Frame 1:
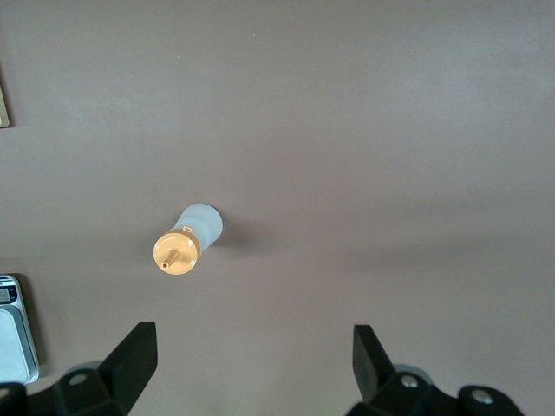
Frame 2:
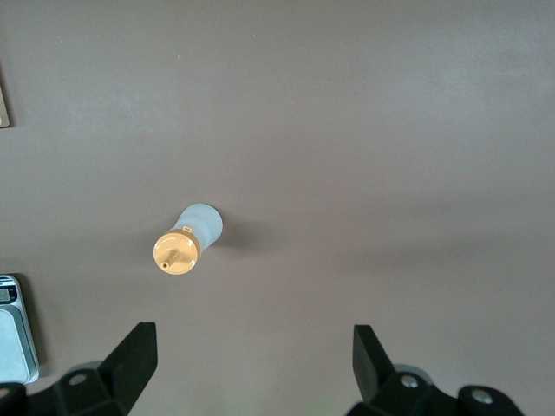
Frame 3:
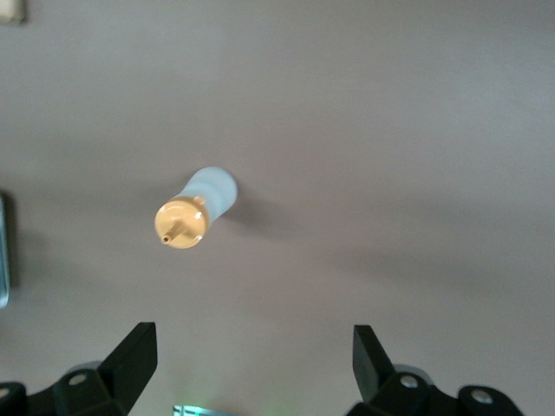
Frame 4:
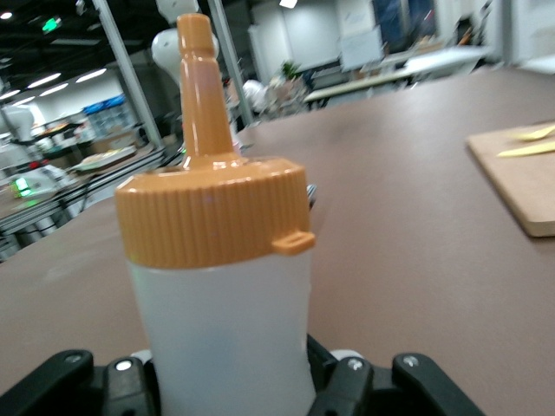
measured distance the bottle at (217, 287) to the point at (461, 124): 0.790 m
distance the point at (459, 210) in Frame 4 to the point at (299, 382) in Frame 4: 0.349 m
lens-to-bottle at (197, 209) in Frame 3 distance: 0.345 m
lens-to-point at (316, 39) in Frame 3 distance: 0.429 m
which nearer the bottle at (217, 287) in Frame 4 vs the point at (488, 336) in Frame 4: the bottle at (217, 287) in Frame 4
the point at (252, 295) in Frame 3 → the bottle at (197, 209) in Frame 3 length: 0.247 m
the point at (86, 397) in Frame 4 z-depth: 0.096 m
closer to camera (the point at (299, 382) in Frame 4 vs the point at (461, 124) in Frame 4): the point at (299, 382) in Frame 4
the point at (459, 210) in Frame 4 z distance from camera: 0.387 m
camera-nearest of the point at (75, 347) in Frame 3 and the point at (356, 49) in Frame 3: the point at (356, 49) in Frame 3
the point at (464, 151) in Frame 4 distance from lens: 0.565 m
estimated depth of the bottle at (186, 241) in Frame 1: 0.398 m
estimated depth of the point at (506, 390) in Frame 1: 0.613 m
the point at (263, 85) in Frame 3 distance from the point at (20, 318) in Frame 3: 0.589 m
